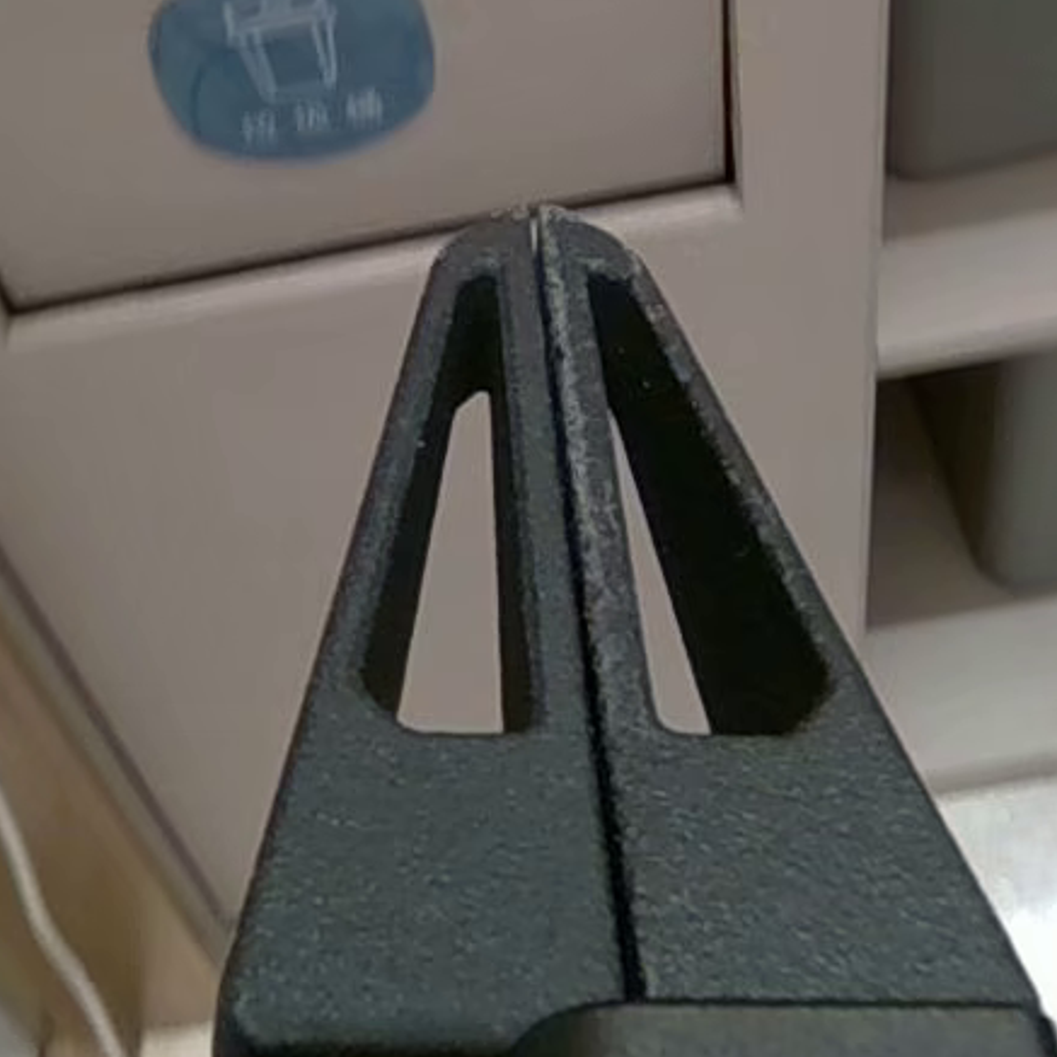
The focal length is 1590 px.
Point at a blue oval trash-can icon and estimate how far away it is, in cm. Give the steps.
Location: (291, 47)
Edges: (155, 74), (432, 35)
Span in the image = sqrt((432 - 155)**2 + (74 - 35)**2) = 280 px
True span ~ 10.0 cm
Distance from the camera = focal length * true span / span in the image = 1590 * 10.0 / 280 = 56.8 cm
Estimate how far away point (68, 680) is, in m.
0.787
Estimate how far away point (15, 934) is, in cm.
83.1
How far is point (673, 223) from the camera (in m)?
0.629
